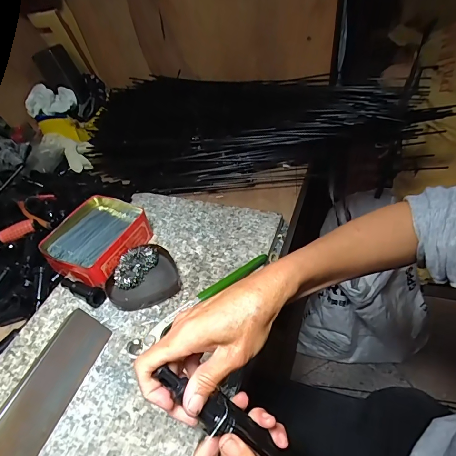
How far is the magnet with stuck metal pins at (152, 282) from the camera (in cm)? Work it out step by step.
Edges: (115, 307), (171, 255)
Actual span ≈ 9.8 cm
Span in the image = √((171 − 115)² + (307 − 255)²) = 76 px
Focal length ≈ 350 px
Depth = focal length × actual span ÷ span in the image = 350 × 9.8 ÷ 76 = 45.1 cm
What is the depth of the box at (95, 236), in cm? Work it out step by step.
Edges: (131, 204), (62, 276)
Actual span ≈ 14.0 cm
Span in the image = √((131 − 62)² + (276 − 204)²) = 100 px
Depth = focal length × actual span ÷ span in the image = 350 × 14.0 ÷ 100 = 49.0 cm
